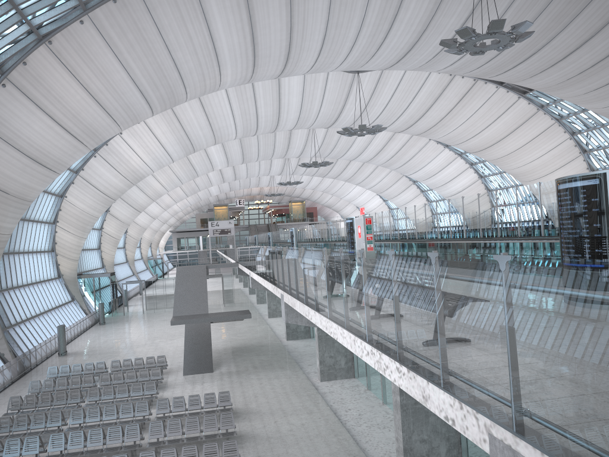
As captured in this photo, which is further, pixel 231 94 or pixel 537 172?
pixel 537 172

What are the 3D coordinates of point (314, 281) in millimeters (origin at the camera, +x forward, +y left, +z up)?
(8752, -173, -873)

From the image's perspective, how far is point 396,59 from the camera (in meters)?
32.9

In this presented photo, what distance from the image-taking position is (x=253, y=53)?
92.4 ft

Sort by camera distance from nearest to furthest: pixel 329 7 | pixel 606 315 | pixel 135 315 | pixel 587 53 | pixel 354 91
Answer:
pixel 606 315 < pixel 329 7 < pixel 587 53 < pixel 354 91 < pixel 135 315

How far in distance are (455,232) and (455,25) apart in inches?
665

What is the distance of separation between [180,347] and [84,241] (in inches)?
770

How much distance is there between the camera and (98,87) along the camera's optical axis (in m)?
25.3

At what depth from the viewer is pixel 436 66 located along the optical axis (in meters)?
34.8

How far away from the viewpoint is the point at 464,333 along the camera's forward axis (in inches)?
144

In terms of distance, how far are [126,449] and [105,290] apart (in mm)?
36620

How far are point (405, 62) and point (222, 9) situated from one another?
13657 mm

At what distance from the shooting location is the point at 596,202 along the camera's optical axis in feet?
23.5

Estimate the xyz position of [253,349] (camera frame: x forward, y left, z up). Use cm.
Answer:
(3028, 295, -695)

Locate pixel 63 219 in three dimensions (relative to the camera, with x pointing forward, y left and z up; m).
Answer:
(42.73, 19.49, 0.70)

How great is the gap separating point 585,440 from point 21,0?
22.0 m

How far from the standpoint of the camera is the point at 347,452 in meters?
15.1

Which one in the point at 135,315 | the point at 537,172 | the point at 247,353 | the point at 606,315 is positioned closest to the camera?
the point at 606,315

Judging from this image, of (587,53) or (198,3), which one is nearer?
(198,3)

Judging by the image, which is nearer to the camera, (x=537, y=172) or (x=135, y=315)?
(x=135, y=315)

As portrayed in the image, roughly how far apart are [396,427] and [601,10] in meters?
26.3

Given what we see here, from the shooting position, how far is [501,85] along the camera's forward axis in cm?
4481

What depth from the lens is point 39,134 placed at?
2537cm
